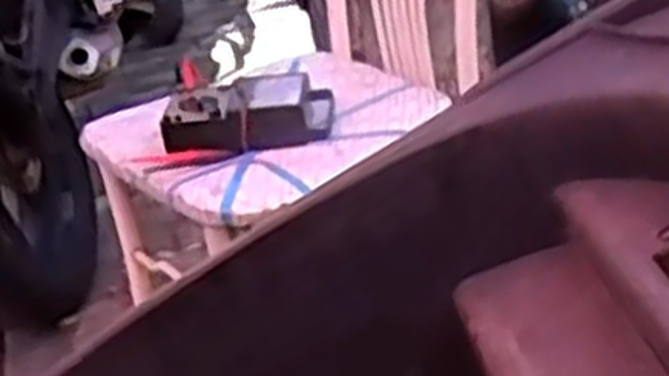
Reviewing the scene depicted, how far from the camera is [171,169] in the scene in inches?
51.81

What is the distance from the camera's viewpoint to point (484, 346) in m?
0.430

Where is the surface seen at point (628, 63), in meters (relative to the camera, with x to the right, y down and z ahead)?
(0.102, -0.043, 0.390)

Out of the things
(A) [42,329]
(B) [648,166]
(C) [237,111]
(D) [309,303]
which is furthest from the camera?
(A) [42,329]

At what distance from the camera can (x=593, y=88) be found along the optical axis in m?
0.393

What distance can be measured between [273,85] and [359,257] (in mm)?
910

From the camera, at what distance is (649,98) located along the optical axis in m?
0.371

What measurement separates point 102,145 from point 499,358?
3.499 feet

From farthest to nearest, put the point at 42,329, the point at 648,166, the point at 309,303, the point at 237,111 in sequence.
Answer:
the point at 42,329
the point at 237,111
the point at 309,303
the point at 648,166

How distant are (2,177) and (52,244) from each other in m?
0.196

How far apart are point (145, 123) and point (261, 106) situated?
0.673 ft

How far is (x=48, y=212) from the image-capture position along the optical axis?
77.93 inches

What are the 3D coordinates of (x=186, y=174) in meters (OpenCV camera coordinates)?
(-0.167, -0.015, 1.294)

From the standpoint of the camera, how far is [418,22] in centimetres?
149.1

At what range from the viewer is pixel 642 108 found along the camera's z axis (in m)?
0.375

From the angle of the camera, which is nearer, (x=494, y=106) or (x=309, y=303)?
(x=494, y=106)

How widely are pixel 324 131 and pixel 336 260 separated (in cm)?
87.4

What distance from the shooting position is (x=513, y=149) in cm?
42.2

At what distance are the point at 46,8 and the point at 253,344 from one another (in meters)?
1.736

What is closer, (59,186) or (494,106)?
(494,106)

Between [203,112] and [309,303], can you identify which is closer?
[309,303]

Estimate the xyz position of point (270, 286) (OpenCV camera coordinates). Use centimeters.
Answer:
(-2.7, 4.1, 47.9)

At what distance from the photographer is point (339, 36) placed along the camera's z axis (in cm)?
165.5
